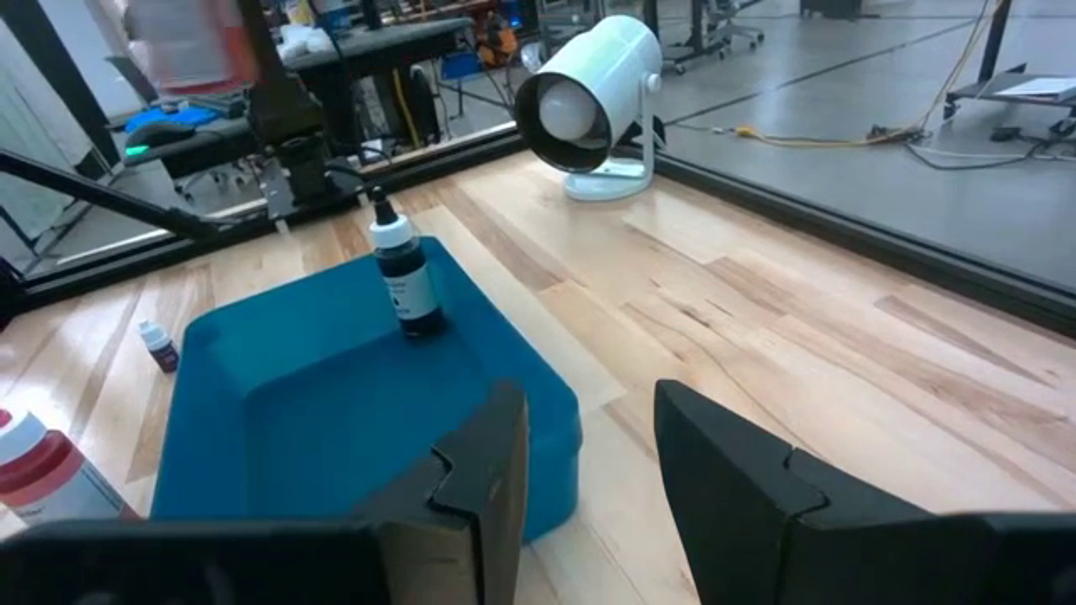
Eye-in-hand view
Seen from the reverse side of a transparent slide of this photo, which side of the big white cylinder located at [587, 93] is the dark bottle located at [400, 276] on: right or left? right
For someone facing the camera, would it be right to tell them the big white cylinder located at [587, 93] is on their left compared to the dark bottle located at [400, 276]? yes
